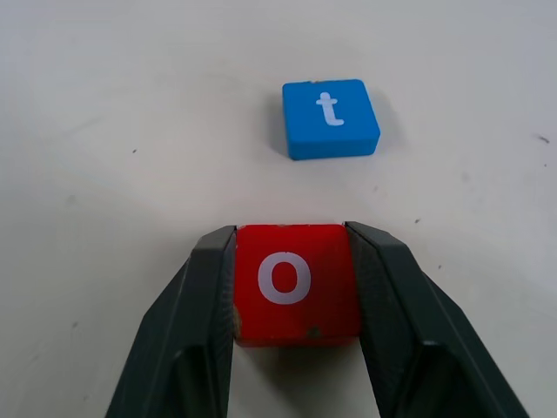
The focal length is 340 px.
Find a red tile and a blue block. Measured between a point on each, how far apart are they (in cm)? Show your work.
Red tile: at (294, 286), depth ~ 8.9 cm
Blue block: at (332, 122), depth ~ 12.1 cm
Difference across the image ~ 5.3 cm
Depth difference = 12.1 - 8.9 = 3.2 cm
Total distance = sqrt(difference across the image**2 + depth difference**2) = sqrt(5.3**2 + 3.2**2) = 6.2 cm
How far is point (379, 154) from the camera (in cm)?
12.8
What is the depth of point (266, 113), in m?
0.14
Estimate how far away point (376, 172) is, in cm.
12.4
